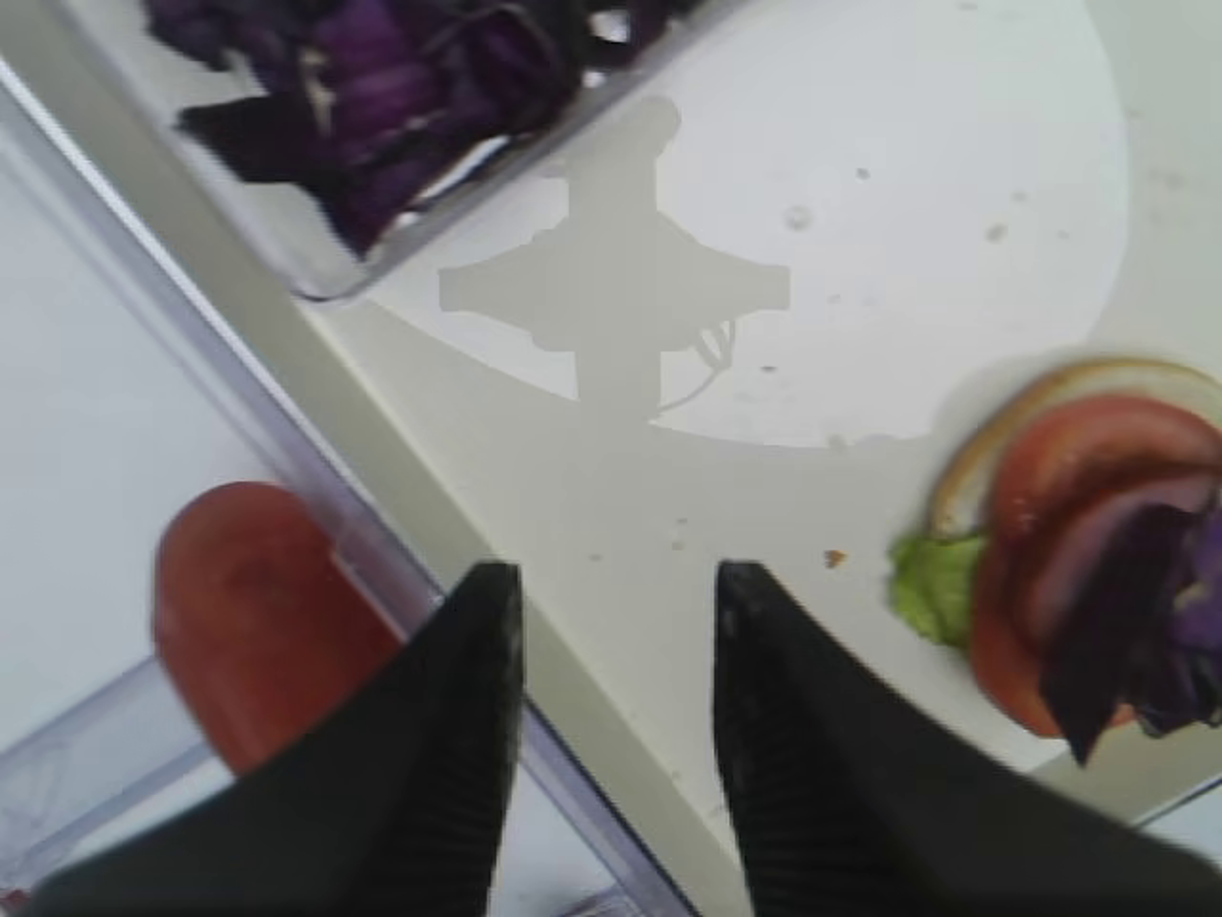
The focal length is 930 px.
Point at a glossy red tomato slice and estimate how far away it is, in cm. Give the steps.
Location: (264, 635)
Edges: (168, 674), (331, 561)
Span in pixels = √((331 - 168)² + (674 - 561)²) = 198 px
True span ≈ 4.3 cm
Depth = focal length · true span / span in pixels = 930 · 4.3 / 198 = 20.2 cm
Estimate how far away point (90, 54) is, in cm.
21.5
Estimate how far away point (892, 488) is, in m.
0.250
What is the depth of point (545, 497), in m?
0.251
